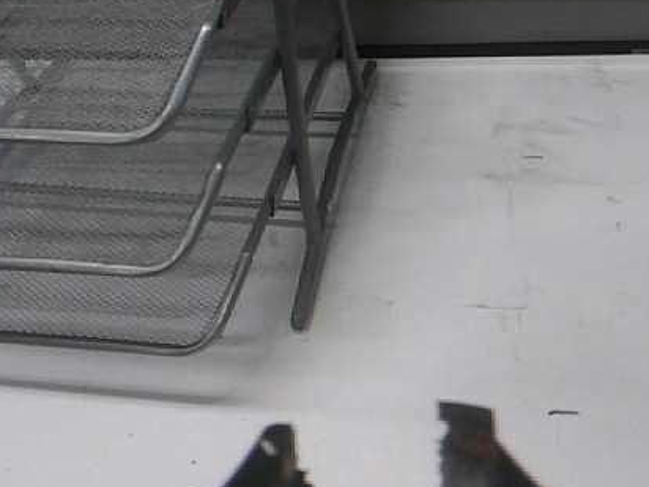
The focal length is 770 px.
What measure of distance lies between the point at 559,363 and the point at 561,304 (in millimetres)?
42

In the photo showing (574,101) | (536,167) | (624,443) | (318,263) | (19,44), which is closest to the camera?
(624,443)

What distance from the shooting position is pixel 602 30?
1.982 feet

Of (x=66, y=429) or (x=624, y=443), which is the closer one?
(x=624, y=443)

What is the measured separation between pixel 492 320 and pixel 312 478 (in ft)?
0.448

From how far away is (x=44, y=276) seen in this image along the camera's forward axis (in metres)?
0.501

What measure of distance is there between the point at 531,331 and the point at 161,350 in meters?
0.201

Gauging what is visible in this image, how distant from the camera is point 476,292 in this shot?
45.6 cm

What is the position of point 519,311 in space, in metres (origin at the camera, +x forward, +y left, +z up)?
(0.441, -0.112, -0.039)

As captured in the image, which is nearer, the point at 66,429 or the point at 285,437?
the point at 285,437

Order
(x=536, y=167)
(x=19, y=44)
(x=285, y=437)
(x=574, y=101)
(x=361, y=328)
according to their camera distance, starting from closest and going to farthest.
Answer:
(x=285, y=437), (x=19, y=44), (x=361, y=328), (x=536, y=167), (x=574, y=101)

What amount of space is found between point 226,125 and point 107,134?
88 millimetres

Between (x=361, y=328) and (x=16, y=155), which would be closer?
(x=361, y=328)

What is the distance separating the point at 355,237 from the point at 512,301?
112 millimetres

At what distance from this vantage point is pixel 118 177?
0.561 m

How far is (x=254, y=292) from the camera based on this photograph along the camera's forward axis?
0.480 m

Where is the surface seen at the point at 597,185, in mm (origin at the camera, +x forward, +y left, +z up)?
(507, -180, 38)

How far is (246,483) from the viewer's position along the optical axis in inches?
3.61

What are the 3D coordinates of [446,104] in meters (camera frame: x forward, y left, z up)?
(0.593, -0.093, 0.106)

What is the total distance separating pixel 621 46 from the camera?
610 mm

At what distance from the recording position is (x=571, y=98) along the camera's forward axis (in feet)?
1.894

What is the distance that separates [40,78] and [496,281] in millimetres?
271

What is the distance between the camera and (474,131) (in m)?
0.565
